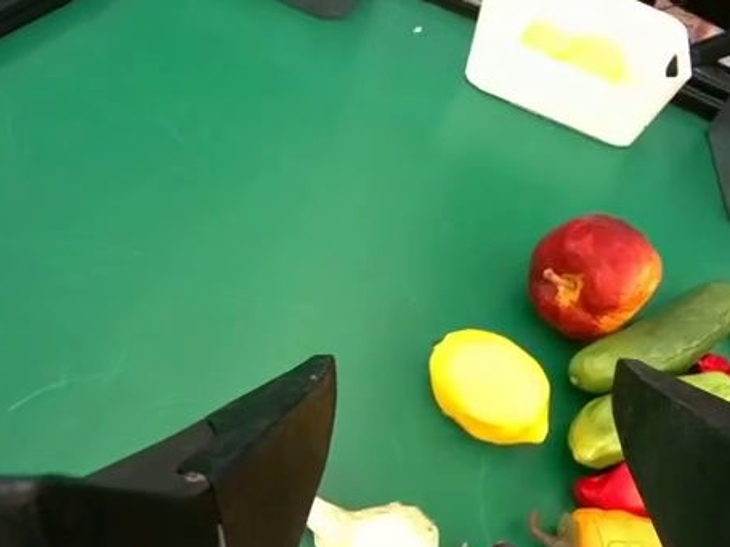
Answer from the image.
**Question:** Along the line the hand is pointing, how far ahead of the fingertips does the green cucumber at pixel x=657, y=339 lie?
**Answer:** Around 18.3 cm.

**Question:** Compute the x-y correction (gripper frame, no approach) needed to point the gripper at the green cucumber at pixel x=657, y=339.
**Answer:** 12.9 cm to the right and 7.4 cm down.

